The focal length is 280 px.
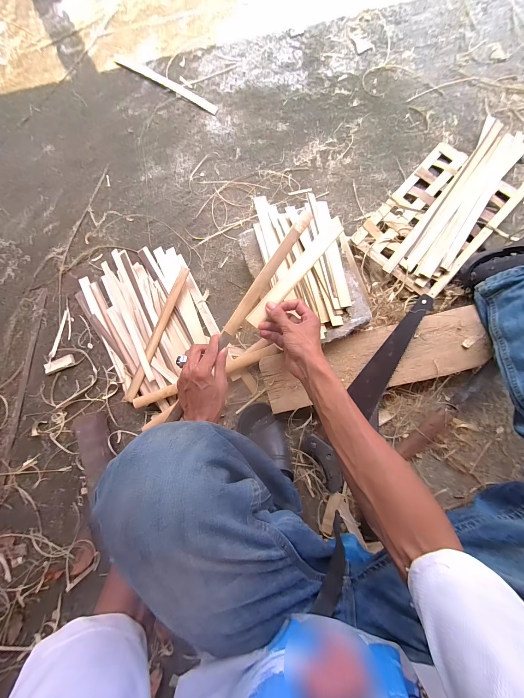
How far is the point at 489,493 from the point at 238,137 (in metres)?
0.904

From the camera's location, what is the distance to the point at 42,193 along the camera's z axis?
0.736 m

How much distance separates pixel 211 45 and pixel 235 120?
0.780ft

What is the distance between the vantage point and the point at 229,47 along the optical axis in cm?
74.3

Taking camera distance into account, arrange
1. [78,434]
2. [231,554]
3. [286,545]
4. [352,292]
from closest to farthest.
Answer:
[231,554] → [286,545] → [352,292] → [78,434]

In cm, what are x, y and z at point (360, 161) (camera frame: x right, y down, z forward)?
(24.5, -46.7, 68.4)

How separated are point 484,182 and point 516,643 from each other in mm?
784

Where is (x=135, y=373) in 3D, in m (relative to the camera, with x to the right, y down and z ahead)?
(-0.301, 0.059, 0.653)

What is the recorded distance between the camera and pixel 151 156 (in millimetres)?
726

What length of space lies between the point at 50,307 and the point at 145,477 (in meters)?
0.719

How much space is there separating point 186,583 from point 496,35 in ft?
4.032

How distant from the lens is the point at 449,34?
0.691 meters

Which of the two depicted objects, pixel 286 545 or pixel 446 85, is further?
pixel 446 85

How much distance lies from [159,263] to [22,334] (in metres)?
0.401

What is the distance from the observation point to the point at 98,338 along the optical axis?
68.2 centimetres

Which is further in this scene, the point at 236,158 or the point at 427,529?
the point at 236,158

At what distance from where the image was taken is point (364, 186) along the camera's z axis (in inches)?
26.59

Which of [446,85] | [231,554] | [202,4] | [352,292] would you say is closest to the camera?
[231,554]

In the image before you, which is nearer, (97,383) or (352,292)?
(352,292)

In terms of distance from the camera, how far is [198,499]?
0.644 feet

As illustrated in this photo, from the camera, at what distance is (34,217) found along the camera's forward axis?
2.395 ft

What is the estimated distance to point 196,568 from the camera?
8.01 inches

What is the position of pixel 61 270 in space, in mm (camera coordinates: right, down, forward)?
(-518, -202, 711)
